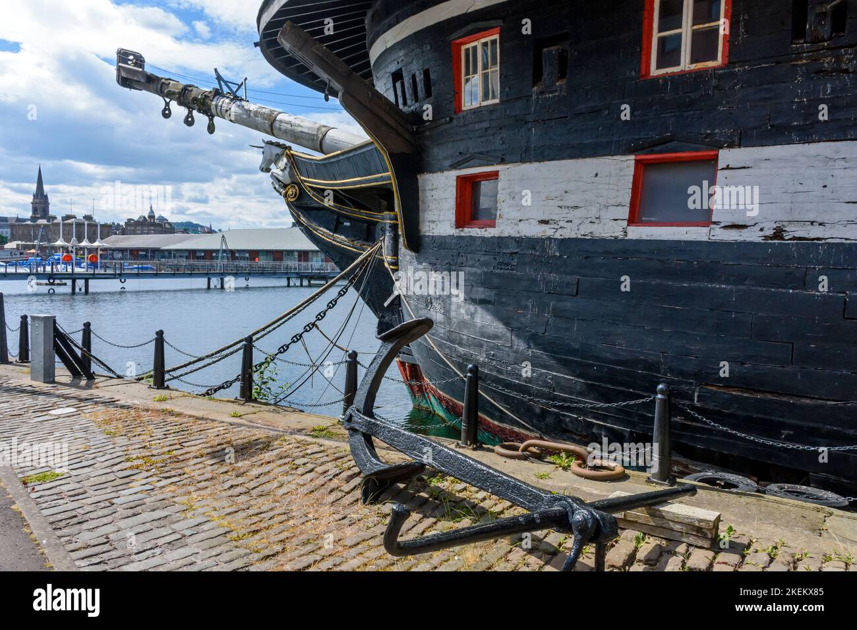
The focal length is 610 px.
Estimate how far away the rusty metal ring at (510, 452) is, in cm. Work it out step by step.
Edges: (493, 449), (526, 453)
Physical span: about 32.0 cm
Apparent span = sqrt((526 - 493)^2 + (453 - 449)^2) = 33 px
Distance = focal length * physical span / apparent span = 610 * 32.0 / 33 = 591.5 cm
